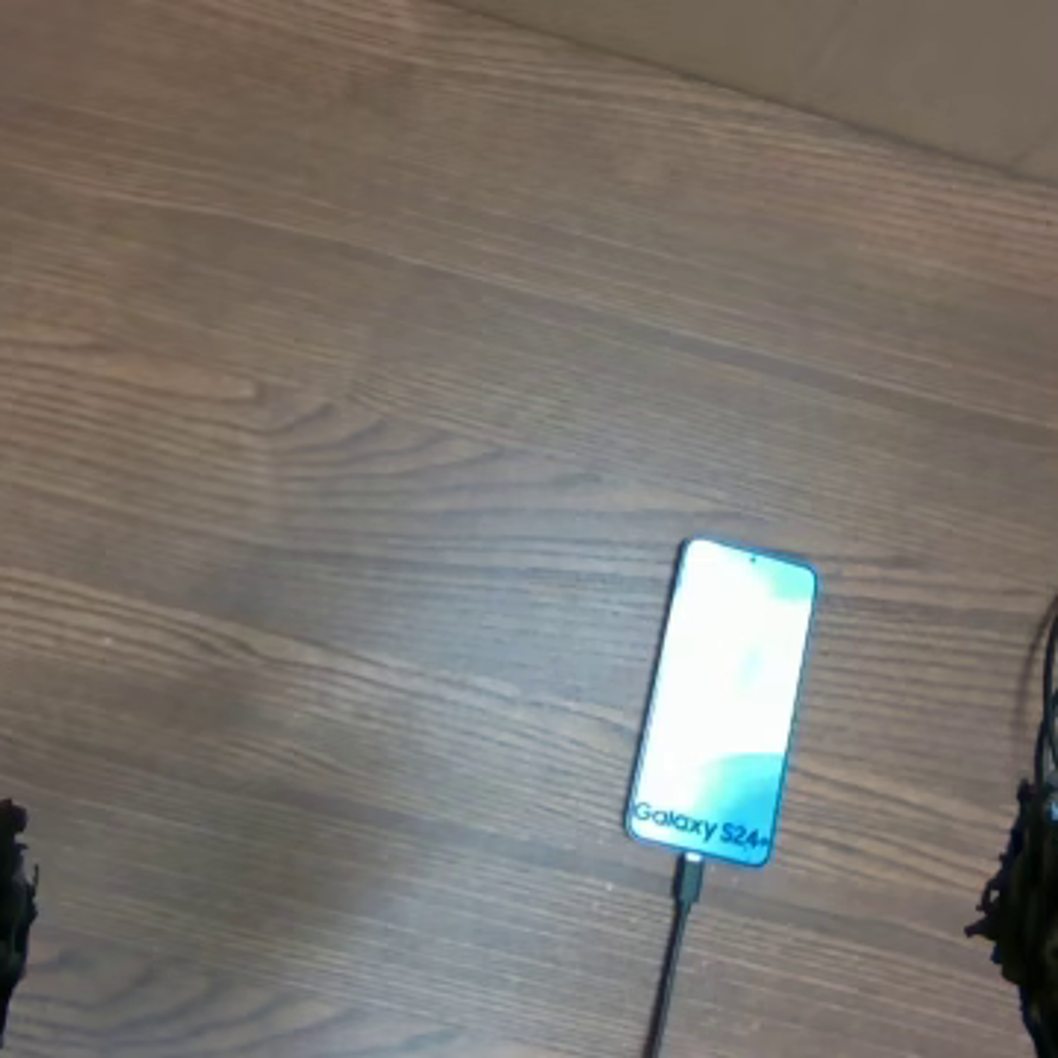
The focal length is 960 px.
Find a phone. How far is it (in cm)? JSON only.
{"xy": [739, 618], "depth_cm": 49.8}
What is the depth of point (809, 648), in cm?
50.8
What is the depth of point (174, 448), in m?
0.485
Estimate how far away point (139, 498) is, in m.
0.478
